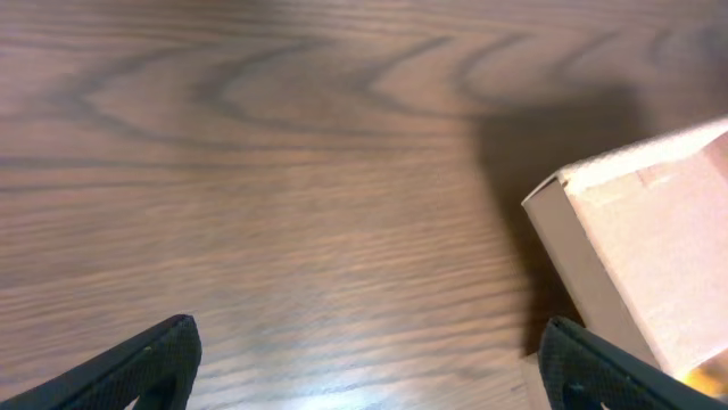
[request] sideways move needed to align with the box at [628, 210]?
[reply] About 0.180 m right.
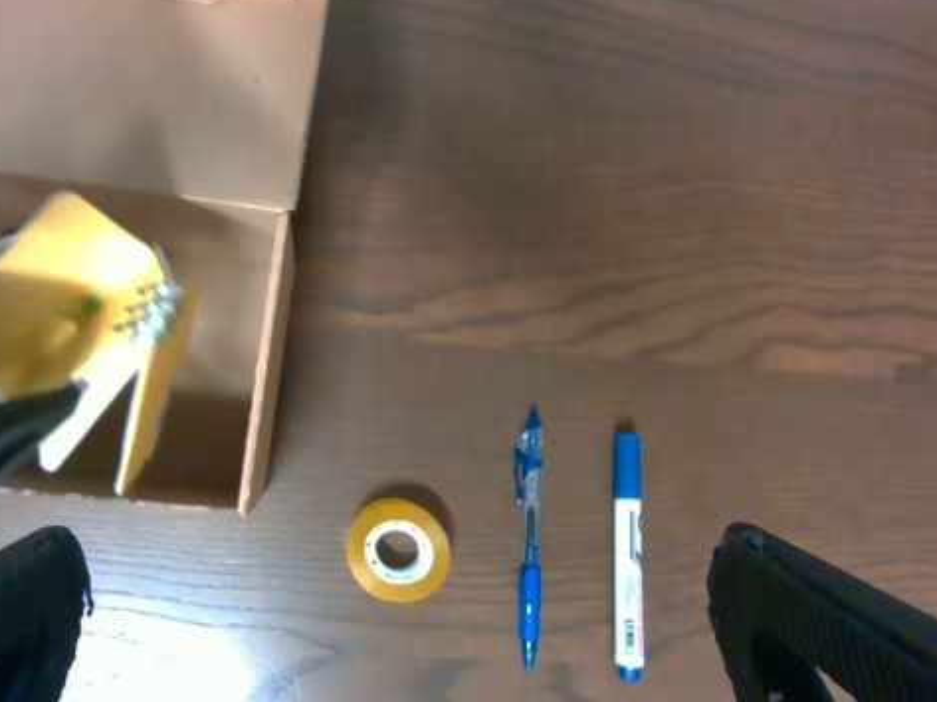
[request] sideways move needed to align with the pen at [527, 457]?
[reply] About 0.078 m right.
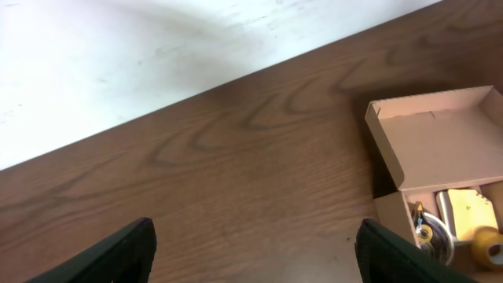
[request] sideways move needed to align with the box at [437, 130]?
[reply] About 0.299 m right.
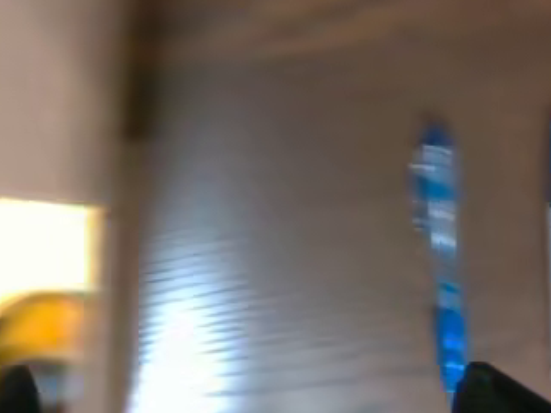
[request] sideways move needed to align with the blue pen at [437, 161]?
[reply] About 0.084 m right.
